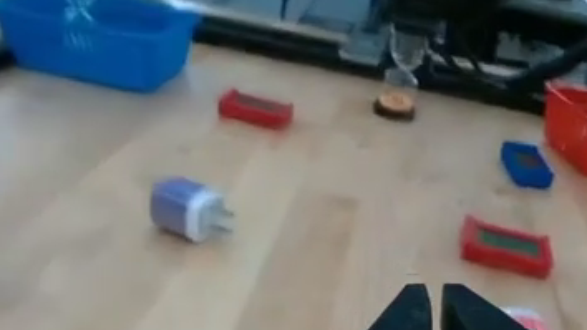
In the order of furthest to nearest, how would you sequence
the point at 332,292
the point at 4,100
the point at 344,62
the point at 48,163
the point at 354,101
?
the point at 344,62, the point at 354,101, the point at 4,100, the point at 48,163, the point at 332,292

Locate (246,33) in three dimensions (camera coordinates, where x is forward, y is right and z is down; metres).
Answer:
(0.692, -0.054, -0.159)

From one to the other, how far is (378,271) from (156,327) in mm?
136

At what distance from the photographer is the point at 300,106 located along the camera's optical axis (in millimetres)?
556

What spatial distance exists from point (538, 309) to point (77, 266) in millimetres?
275

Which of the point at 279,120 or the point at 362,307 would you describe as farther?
the point at 279,120

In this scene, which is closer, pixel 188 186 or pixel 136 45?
pixel 188 186

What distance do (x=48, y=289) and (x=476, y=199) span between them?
308 mm

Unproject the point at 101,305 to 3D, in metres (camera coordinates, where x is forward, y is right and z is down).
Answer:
(0.293, -0.098, 0.074)

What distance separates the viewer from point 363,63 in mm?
653

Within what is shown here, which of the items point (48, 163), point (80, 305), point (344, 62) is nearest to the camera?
point (80, 305)

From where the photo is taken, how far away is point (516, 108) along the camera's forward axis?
62.9 cm

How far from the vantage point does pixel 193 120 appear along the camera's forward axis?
1.644 feet

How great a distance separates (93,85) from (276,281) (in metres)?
0.32

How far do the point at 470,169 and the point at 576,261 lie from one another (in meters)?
0.14

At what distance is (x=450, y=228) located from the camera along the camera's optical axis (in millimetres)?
387

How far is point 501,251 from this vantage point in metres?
0.34

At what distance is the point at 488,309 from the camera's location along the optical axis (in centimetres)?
8.5

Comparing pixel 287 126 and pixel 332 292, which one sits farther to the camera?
pixel 287 126

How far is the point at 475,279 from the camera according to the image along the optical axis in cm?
33.6

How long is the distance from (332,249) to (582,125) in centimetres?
29.7

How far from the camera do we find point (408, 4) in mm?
592

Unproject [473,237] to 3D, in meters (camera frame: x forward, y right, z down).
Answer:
(0.354, 0.124, 0.050)
